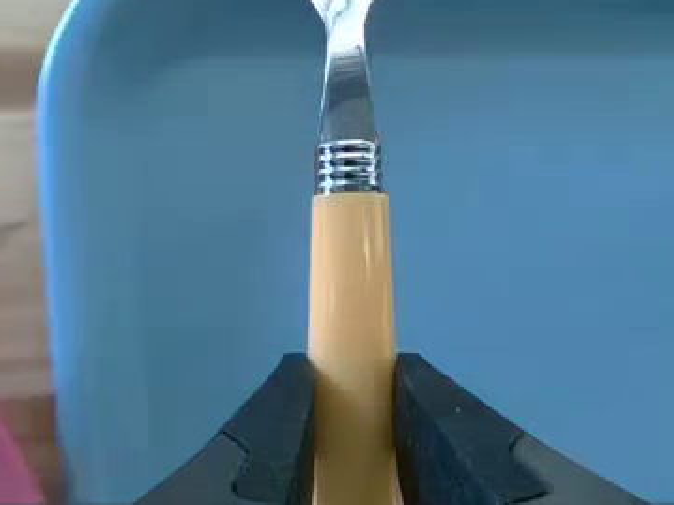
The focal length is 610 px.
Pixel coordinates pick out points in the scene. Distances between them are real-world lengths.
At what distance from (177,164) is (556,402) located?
16.3 centimetres

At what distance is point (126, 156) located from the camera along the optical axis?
189mm

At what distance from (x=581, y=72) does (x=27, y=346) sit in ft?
0.732

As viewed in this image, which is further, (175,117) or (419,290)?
(419,290)

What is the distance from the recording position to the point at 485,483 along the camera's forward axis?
0.063 metres

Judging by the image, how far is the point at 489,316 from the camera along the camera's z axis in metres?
0.225

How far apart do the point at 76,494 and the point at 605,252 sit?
0.206 meters

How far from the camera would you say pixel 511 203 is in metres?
0.231

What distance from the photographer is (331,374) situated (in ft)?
0.323

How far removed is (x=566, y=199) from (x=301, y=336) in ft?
0.381

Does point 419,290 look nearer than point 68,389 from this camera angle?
No

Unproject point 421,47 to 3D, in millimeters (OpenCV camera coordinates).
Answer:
(30, -73, 224)

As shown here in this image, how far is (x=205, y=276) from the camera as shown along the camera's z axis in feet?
0.642

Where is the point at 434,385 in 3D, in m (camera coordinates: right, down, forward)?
(0.015, 0.020, 0.092)

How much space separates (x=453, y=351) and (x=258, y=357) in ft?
0.233

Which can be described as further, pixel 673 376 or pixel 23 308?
pixel 673 376

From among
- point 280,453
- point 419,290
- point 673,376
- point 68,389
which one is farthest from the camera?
point 673,376

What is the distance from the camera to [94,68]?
17.8cm

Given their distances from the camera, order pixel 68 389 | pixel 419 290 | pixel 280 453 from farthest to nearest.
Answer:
pixel 419 290
pixel 68 389
pixel 280 453

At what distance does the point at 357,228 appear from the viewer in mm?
105

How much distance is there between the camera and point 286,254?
0.671ft

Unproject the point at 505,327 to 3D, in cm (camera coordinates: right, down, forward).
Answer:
(6.2, 2.8, 22.7)
